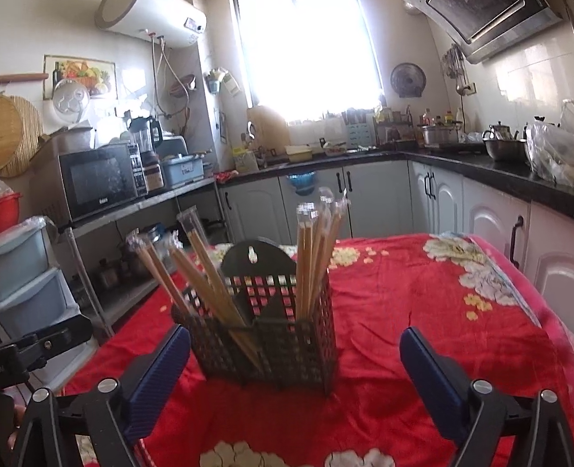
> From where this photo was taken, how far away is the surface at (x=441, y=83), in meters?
about 1.685 m
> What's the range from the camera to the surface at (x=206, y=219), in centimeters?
about 174.1 cm
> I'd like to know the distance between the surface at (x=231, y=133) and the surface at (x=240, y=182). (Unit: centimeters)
about 70.9 cm
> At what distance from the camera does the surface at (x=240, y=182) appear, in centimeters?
about 178.3 cm
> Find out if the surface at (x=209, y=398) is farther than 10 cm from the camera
yes
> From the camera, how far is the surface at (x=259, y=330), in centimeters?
about 25.3 cm
